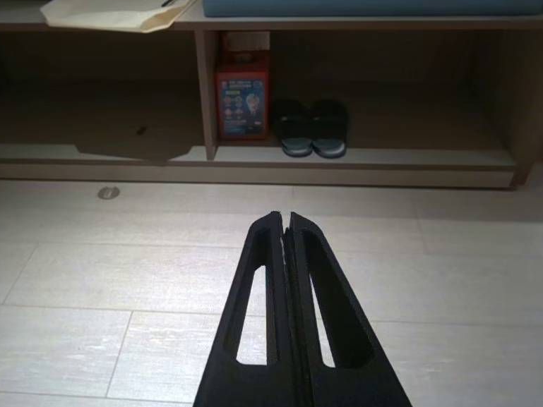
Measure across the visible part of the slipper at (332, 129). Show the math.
Real span ~ 9.5 cm
Opposite edges: (312, 129), (347, 129)
Span in pixels = 347 - 312 = 35 px
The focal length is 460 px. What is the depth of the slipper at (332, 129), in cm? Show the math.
Depth = focal length * real span / span in pixels = 460 * 9.5 / 35 = 124.9 cm
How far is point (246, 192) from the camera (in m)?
1.227
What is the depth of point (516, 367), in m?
0.835
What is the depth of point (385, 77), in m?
1.509
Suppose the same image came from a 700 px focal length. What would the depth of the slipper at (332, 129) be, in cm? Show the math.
Depth = focal length * real span / span in pixels = 700 * 9.5 / 35 = 190.0 cm
